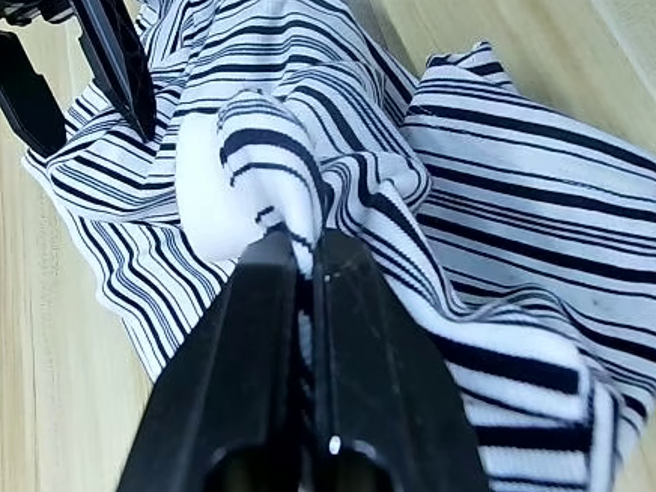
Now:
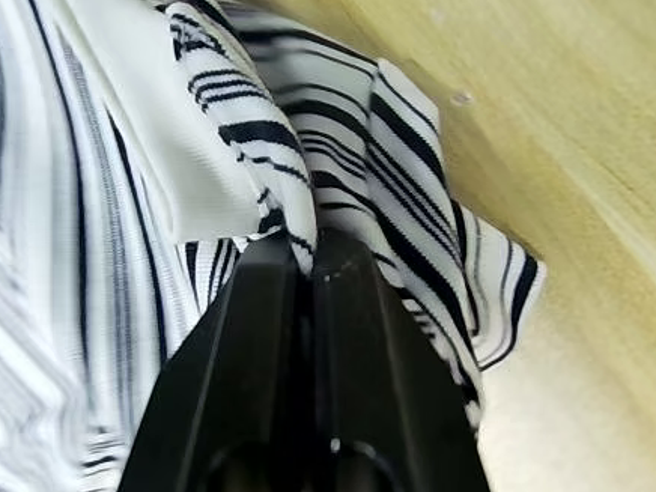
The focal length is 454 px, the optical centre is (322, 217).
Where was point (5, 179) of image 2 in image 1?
hidden
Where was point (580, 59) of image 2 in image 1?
out of view
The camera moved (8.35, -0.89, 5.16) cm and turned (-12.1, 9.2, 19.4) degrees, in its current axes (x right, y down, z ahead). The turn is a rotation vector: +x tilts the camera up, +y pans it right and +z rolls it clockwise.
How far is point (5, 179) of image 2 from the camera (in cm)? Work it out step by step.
In image 1: hidden, so can't triangulate
Depth by eye ≈ 14.8 cm
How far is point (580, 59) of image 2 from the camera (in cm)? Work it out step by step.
In image 1: out of view, so can't triangulate
Depth by eye ≈ 11.0 cm
